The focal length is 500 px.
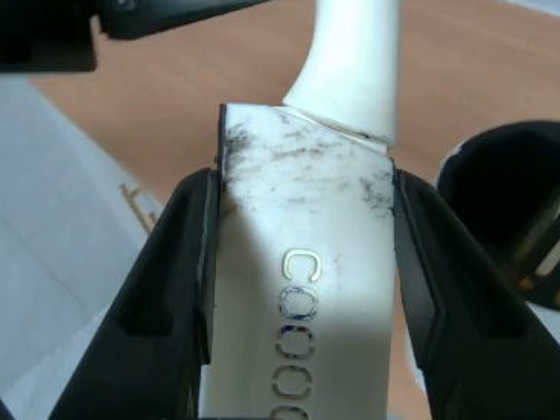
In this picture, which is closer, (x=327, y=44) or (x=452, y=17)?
(x=327, y=44)

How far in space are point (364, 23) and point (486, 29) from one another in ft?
2.30

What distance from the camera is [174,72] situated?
32.52 inches

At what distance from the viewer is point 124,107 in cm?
78.7

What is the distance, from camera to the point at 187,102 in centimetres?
76.4

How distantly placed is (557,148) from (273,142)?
0.863ft

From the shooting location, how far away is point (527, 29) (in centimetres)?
74.2

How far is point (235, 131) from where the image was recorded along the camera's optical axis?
5.95 inches

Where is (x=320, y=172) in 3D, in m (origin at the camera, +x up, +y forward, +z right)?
(0.011, 0.144, 0.012)

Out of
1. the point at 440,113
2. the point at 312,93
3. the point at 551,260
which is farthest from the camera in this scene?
the point at 440,113

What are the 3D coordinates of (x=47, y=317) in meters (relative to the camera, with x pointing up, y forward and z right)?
(-0.288, 1.311, -0.624)

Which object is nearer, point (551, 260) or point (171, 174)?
point (551, 260)

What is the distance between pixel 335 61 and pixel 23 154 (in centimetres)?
105.6

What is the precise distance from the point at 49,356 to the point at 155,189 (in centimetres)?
97.0

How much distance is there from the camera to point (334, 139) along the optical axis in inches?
5.99

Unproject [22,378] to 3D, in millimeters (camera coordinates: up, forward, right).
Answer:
(-465, 1347, -714)

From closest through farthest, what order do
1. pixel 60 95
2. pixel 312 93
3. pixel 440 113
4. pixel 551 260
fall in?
pixel 312 93 → pixel 551 260 → pixel 440 113 → pixel 60 95

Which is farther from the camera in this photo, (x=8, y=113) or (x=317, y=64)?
(x=8, y=113)

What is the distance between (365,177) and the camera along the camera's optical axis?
5.81 inches

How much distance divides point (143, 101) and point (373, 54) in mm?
689

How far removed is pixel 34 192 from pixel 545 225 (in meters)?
1.08

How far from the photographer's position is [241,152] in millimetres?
150

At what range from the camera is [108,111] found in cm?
78.6
